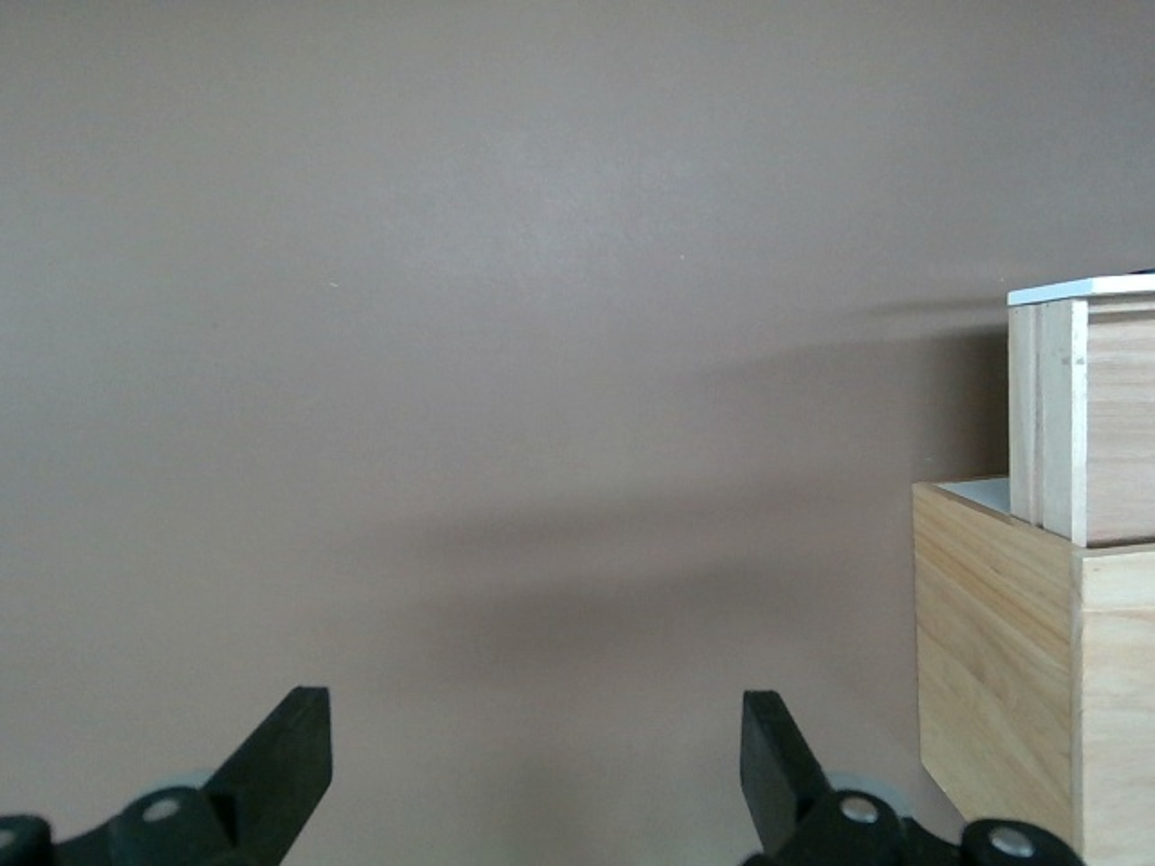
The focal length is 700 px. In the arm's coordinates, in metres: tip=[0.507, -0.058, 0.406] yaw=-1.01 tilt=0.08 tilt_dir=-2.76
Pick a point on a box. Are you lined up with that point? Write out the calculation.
Box: pixel (1085, 332)
Spot straight below the gripper: (578, 430)
Error right in the image ≈ 0.289 m
Error up in the image ≈ 0.077 m
Image right, in the arm's axes = (cos(yaw), sin(yaw)) = (cos(-1.01), sin(-1.01)) = (0.532, -0.847)
Image up, in the arm's axes = (-sin(yaw), cos(yaw)) = (0.847, 0.532)
Move = error right × image right + error up × image up = 0.289 × (0.532, -0.847) + 0.077 × (0.847, 0.532) = (0.219, -0.204) m
Goal = tip + move = (0.507, -0.058) + (0.219, -0.204) = (0.726, -0.262) m
Length of the move = √(0.219² + (-0.204)²) = 0.299 m
Lined up (within 0.02 m)? 0.299 ≥ 0.02, so no
